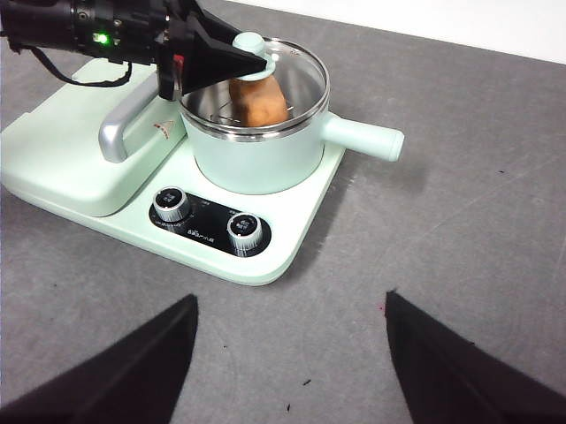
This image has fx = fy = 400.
Comparing the brushed silver-grey handle with the small mint-green steamer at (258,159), the fingertips are nearer to the small mint-green steamer.
